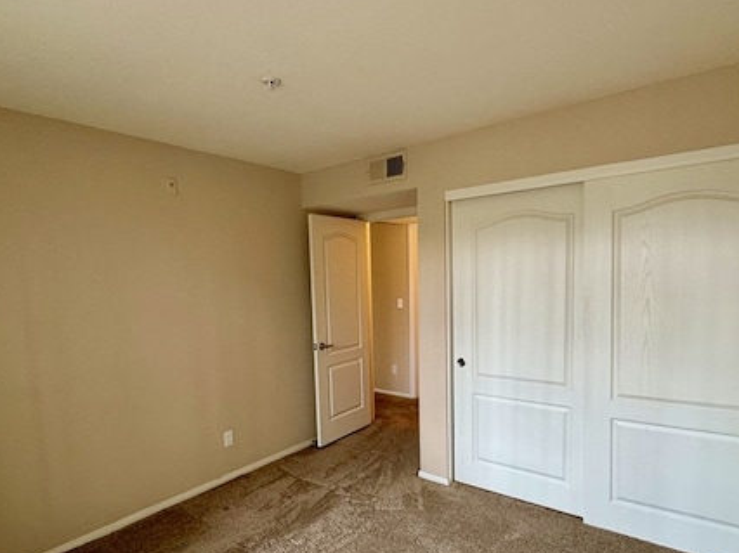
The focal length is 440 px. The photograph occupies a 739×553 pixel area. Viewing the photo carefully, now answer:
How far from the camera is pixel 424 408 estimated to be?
315cm

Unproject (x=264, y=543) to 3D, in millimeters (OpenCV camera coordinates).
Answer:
(-592, 1507, 2299)

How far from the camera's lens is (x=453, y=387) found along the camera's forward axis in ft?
10.0

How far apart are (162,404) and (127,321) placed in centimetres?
60

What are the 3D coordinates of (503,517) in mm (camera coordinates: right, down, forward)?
(815, 1483, 2572)

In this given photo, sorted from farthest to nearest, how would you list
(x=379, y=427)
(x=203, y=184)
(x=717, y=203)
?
(x=379, y=427), (x=203, y=184), (x=717, y=203)

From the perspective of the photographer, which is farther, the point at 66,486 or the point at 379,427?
the point at 379,427

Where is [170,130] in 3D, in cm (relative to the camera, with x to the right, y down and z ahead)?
(-121, -86, 275)

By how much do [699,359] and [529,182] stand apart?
4.19 feet

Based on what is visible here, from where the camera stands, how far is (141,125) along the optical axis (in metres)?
2.64

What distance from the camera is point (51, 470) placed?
2.26 meters

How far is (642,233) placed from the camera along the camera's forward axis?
2372mm

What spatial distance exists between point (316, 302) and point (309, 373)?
69 centimetres

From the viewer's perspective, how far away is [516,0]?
1654mm

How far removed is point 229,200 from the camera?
3330 millimetres

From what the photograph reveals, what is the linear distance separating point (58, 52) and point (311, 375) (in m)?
2.85

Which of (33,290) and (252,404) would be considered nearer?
(33,290)

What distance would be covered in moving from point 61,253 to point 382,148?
83.5 inches

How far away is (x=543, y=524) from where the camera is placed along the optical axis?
2492mm

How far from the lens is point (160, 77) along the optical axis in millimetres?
2075

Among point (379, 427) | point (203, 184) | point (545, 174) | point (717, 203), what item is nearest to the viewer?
point (717, 203)

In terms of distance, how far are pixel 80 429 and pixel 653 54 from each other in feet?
11.2

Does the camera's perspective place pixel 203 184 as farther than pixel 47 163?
Yes
